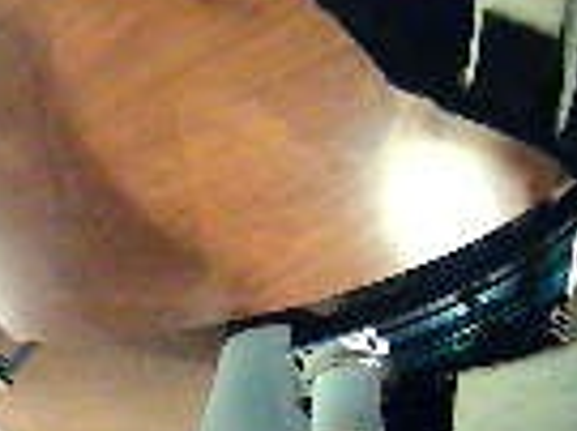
Need to know the nearer one: point 322,53 or point 198,398.
Options: point 198,398 | point 322,53
Answer: point 322,53
Camera-to-point 361,70 range?
Options: 160 millimeters | 234 millimeters
Answer: 234 millimeters
Estimate depth: point 100,270.
Options: 328 millimeters | 186 millimeters | 105 millimeters
Answer: 328 millimeters
Along the viewing direction, how far away is point 57,253?
Options: 824 millimeters | 510 millimeters | 1333 millimeters | 315 millimeters
Answer: 315 millimeters
the depth at point 241,343?
Options: 1313 millimeters | 2202 millimeters
Answer: 1313 millimeters
Depth reading at point 254,360?
Options: 1215 millimeters | 641 millimeters
Answer: 1215 millimeters
How far are point 241,343 and point 100,270 from each other?
Options: 1085 millimeters | 584 millimeters
Answer: 1085 millimeters
